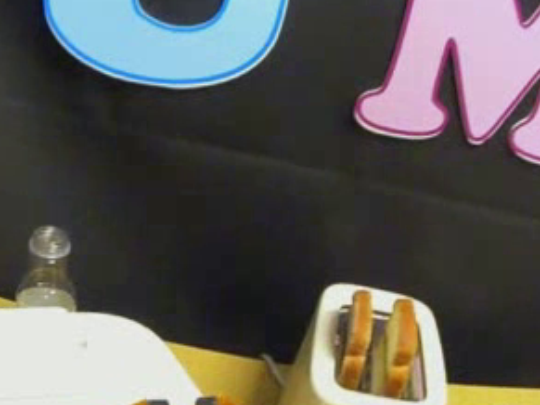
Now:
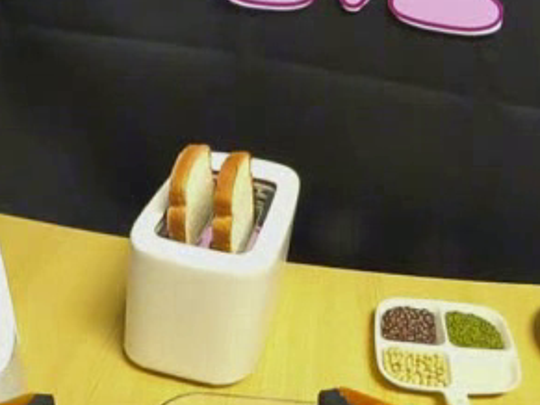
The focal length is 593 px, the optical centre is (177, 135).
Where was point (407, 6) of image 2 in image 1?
[525, 142]
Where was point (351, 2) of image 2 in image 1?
[476, 136]
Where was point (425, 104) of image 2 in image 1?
[523, 229]
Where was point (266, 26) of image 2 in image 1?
[387, 151]
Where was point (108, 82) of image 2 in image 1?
[225, 194]
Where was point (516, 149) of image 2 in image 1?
out of view
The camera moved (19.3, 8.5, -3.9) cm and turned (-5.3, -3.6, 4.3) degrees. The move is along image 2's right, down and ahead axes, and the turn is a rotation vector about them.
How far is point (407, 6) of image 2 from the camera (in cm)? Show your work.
Match in image 1: (525, 142)
Lens distortion: too large to triangulate
Depth by eye ≈ 65.1 cm
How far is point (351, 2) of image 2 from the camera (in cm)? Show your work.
Match in image 1: (476, 136)
Lens distortion: too large to triangulate
Depth by eye ≈ 66.4 cm
